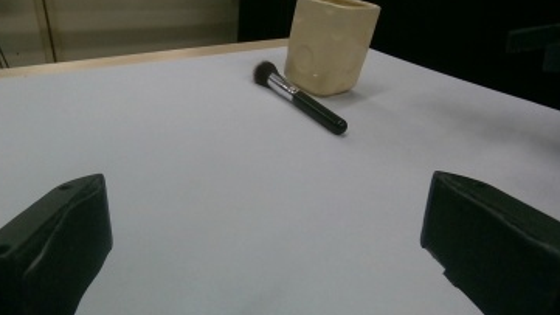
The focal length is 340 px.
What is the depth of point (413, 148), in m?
0.350
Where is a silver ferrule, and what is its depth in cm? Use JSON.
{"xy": [280, 84], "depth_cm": 41.5}
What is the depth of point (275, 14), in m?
1.331
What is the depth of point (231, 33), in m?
1.932
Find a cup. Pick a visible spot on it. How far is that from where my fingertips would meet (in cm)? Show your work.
Where the fingertips would meet: pixel (261, 187), depth ~ 11.4 cm
Cup: pixel (334, 20), depth ~ 37.7 cm
Forward = object depth - fingertip depth = 37.7 - 11.4 = 26.3 cm
Right of the fingertips ~ 10.4 cm
Down from the fingertips ~ -16.9 cm
Distance = sqrt(forward**2 + right**2 + down**2) = sqrt(26.3**2 + 10.4**2 + (-16.9)**2) = 32.9 cm
